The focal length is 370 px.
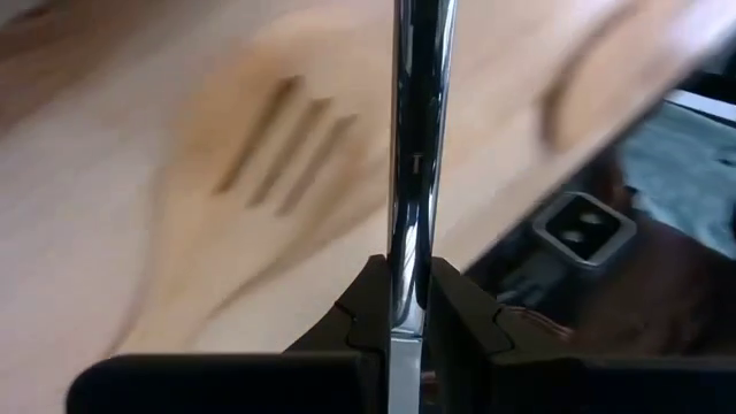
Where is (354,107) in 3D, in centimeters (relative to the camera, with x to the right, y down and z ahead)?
(-0.7, -4.5, 16.2)

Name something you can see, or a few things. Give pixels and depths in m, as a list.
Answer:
- slim silver metal utensil [415,137]: 0.092 m
- pale wooden slotted spatula [266,150]: 0.141 m

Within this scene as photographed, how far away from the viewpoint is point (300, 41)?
0.415ft

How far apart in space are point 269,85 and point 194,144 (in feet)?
0.104

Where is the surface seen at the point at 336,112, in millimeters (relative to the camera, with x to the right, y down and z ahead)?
(-14, -41, 157)

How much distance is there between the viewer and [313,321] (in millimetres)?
229

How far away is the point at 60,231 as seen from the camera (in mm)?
116

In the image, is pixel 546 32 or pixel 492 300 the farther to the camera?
pixel 546 32

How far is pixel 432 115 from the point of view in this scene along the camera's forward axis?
9.0 centimetres

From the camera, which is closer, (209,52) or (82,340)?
(209,52)

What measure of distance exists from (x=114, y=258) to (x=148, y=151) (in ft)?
0.140

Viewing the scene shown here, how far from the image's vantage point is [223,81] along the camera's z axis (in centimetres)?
11.6

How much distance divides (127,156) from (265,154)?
46 millimetres

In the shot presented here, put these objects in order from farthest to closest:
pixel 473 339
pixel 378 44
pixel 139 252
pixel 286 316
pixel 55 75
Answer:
1. pixel 286 316
2. pixel 378 44
3. pixel 139 252
4. pixel 55 75
5. pixel 473 339

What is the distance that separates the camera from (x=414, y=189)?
9.6 cm

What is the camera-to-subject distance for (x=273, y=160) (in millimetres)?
148

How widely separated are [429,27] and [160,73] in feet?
0.251

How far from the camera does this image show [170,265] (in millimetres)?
144
